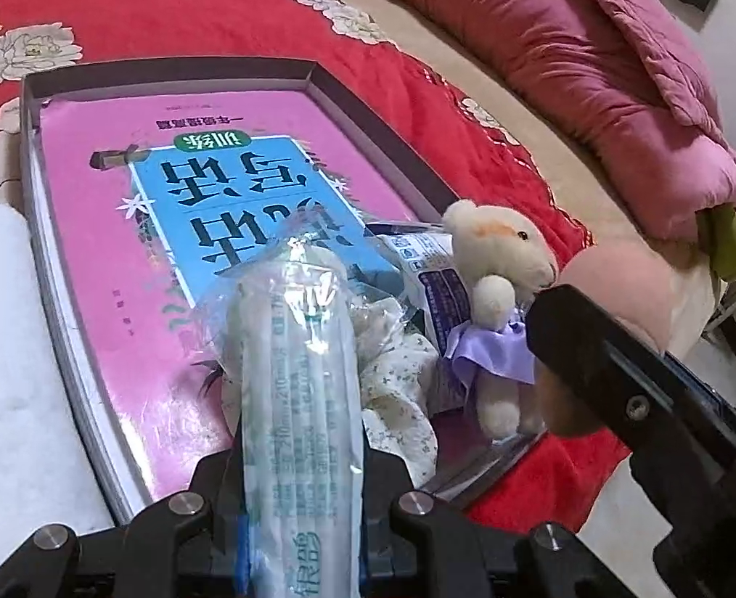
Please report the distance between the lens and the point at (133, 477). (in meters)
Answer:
0.130 m
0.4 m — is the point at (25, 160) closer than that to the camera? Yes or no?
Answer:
yes
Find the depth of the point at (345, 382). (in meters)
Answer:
0.082 m
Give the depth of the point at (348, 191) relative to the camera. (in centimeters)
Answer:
27.3 cm
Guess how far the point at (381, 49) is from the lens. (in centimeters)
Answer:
47.4 cm
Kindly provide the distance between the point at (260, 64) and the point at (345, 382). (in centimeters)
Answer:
29.9 cm
